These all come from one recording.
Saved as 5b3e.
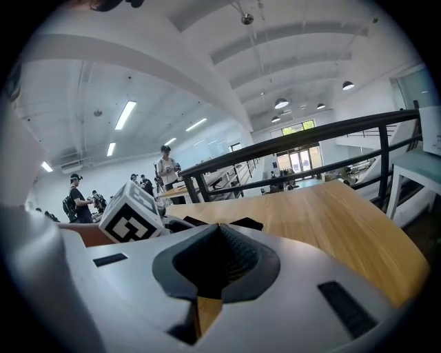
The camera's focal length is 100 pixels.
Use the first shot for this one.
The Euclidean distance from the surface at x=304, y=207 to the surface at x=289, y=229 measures 0.12 m.
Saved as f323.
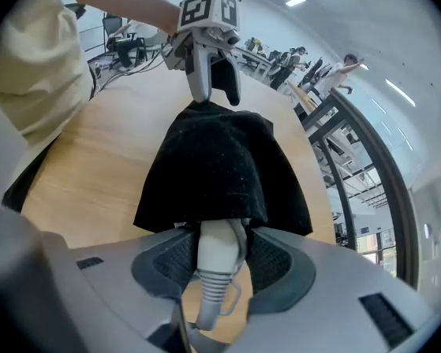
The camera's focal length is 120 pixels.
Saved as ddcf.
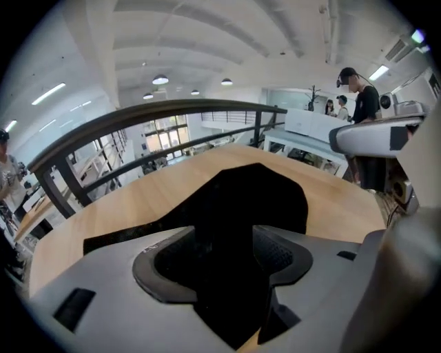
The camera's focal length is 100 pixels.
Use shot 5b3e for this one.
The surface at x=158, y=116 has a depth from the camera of 3.71 m.
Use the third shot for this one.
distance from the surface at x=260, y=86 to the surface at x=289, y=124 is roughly 5.05 m
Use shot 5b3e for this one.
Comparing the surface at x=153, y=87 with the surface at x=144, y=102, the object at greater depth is the surface at x=144, y=102.
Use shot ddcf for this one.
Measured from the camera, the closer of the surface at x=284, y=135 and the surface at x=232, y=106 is the surface at x=232, y=106.
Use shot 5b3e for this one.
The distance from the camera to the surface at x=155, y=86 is 2.21 m.
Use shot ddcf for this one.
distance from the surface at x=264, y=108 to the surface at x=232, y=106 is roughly 0.50 m
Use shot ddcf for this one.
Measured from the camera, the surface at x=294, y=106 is 4.16 m away.
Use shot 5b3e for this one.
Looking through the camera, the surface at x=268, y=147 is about 0.51 m away.
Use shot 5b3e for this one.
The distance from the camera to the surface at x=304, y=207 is 0.30 m.
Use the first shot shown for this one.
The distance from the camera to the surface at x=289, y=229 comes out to 0.24 m.
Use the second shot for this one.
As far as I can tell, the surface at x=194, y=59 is 0.12 m from the camera.
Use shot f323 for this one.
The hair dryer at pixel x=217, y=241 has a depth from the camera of 0.10 m.
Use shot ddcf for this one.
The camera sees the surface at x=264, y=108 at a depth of 0.91 m.
